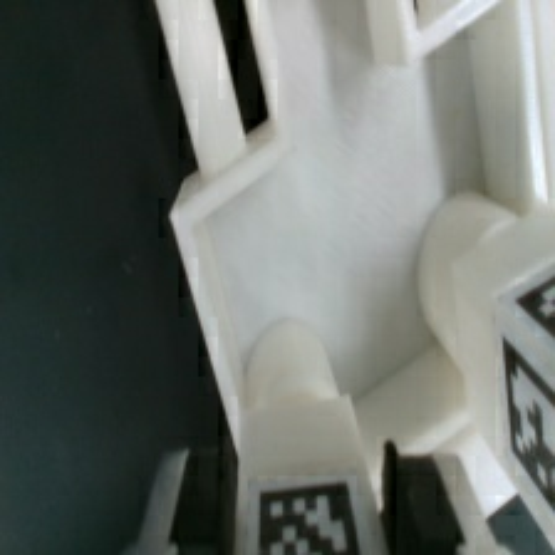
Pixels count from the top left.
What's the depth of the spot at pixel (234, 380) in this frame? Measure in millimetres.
119
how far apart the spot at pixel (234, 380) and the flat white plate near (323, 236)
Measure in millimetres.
43
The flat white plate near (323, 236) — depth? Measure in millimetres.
138
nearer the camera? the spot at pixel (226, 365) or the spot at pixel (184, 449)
spot at pixel (226, 365)
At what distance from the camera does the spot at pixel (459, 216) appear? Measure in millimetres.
133
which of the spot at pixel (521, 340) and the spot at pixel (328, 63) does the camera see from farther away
spot at pixel (328, 63)
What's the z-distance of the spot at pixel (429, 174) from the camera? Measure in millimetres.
139
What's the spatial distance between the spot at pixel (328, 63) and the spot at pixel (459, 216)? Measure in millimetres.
53
